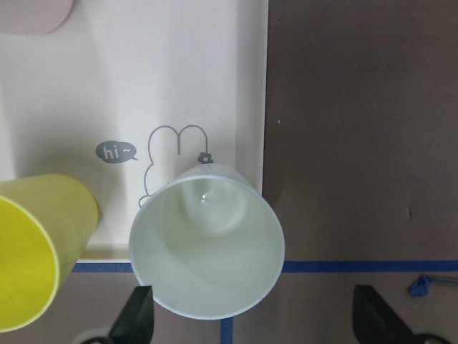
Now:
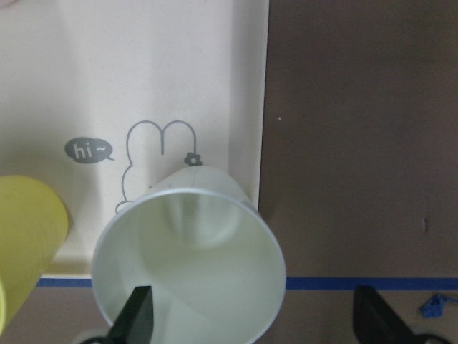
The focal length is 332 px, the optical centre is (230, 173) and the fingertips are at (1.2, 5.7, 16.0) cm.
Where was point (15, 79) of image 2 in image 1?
[54, 92]
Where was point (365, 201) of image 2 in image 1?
[356, 193]
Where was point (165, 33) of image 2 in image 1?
[181, 51]
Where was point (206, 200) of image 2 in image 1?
[217, 192]
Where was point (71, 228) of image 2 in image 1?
[100, 220]
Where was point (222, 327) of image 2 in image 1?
[233, 296]
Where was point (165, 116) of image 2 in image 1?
[181, 121]
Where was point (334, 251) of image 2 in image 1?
[330, 238]
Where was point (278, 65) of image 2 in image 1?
[277, 76]
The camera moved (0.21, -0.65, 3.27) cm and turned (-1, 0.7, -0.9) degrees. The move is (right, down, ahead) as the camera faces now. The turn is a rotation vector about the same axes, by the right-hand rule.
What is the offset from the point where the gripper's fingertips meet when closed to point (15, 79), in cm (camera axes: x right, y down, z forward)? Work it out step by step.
In image 1: (54, 92)
Lens distortion: small
Without the rotation = (54, 92) rotated by (1, -0.7, 0.9) degrees = (49, 82)
Disparity in x = 49 − 15 = 34 px
Pixels from centre = 49 − 230 = -181 px
Depth = (focal length × move right − pixels from centre × move ahead) ÷ disparity = (332 × 0.21 − (-181) × 3.27) ÷ 34 = (69.72 − (-591.87)) ÷ 34 = 661.59 ÷ 34 = 19.5 cm
Right of the camera = (x − centre x) × depth ÷ focal length = (15 − 230) × 19.5 ÷ 332 = -12.6 cm
Down from the camera = (y − centre y) × depth ÷ focal length = (79 − 173) × 19.5 ÷ 332 = -5.5 cm
From the fingertips = (right, down, depth) − fingertips = (-12.6, -5.5, 19.5) − (1.2, 5.7, 16.0) = (-13.8, -11.2, 3.5) cm
Between the fingers? no
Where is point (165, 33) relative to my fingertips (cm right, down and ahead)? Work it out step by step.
In image 1: (181, 51)
Lens distortion: small
Without the rotation = (181, 51) rotated by (1, -0.7, 0.9) degrees = (178, 43)
Disparity in x = 178 − 165 = 13 px
Pixels from centre = 178 − 230 = -52 px
Depth = (focal length × move right − pixels from centre × move ahead) ÷ disparity = (332 × 0.21 − (-52) × 3.27) ÷ 13 = (69.72 − (-170.04)) ÷ 13 = 239.76 ÷ 13 = 18.4 cm
Right of the camera = (x − centre x) × depth ÷ focal length = (165 − 230) × 18.4 ÷ 332 = -3.6 cm
Down from the camera = (y − centre y) × depth ÷ focal length = (33 − 173) × 18.4 ÷ 332 = -7.8 cm
From the fingertips = (right, down, depth) − fingertips = (-3.6, -7.8, 18.4) − (1.2, 5.7, 16.0) = (-4.8, -13.5, 2.4) cm
Between the fingers? no
